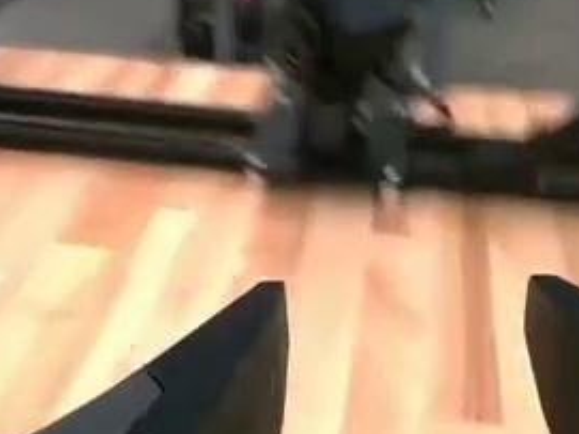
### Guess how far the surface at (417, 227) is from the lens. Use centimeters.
51.2 cm

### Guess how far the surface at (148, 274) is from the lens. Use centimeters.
47.3 cm

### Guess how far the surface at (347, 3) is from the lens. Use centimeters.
46.3 cm

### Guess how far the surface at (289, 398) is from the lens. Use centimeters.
39.0 cm

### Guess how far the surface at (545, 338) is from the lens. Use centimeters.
9.5 cm

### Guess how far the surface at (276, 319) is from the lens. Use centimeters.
9.2 cm

